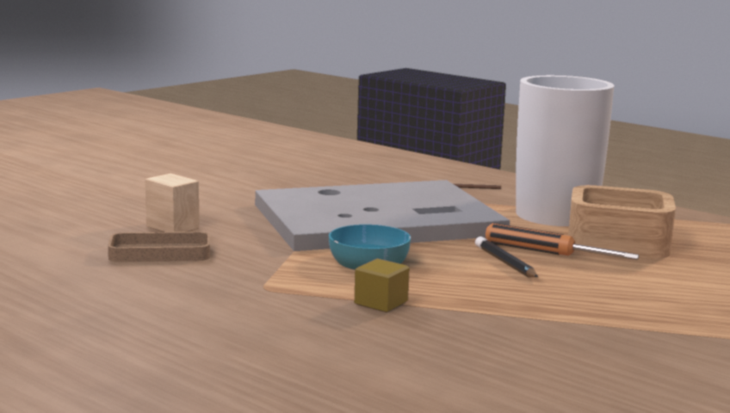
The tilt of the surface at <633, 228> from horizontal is 90°.
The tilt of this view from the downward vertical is 74°.
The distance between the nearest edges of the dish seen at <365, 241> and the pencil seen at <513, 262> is 6 cm.
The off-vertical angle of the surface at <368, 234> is 10°.
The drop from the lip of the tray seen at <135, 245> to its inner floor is 1 cm.
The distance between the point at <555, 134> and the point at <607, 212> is 9 cm.
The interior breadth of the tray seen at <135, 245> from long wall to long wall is 3 cm.
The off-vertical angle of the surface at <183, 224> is 0°.
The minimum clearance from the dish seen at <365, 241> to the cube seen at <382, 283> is 4 cm.
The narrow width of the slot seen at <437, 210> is 2 cm.
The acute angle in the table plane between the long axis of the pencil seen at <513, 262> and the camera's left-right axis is 67°.
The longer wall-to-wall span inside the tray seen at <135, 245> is 7 cm.
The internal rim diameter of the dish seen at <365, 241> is 6 cm.
